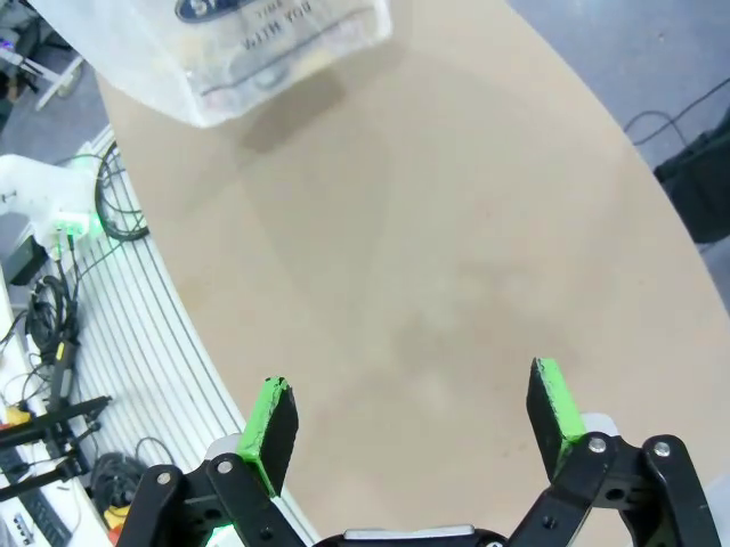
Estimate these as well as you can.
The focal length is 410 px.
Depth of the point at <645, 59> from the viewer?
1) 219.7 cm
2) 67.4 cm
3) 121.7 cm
3)
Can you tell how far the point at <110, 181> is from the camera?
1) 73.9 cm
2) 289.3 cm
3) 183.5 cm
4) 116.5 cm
1)
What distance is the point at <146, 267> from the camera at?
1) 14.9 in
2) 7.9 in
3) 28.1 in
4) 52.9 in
3)
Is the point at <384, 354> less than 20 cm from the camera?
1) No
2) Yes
1)
